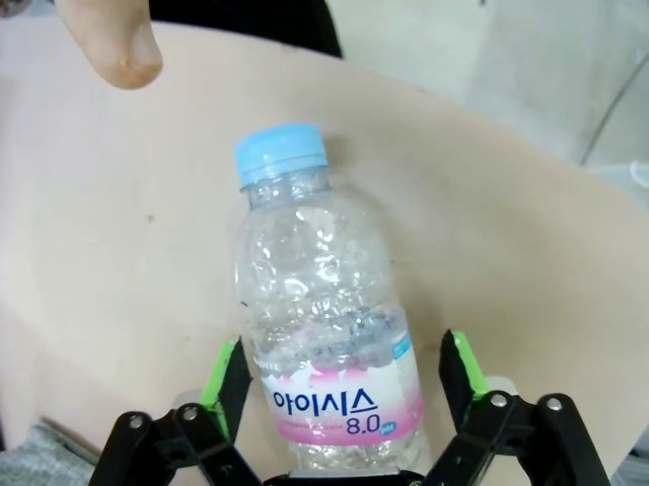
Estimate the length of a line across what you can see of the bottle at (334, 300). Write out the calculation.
Actual size ≈ 5.1 cm
Edge pixels: (247, 324), (391, 285)
Size in pixels = sqrt((391 - 247)^2 + (324 - 285)^2) = 149 px
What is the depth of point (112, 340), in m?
0.180
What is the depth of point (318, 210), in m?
0.118
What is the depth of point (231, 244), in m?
0.161
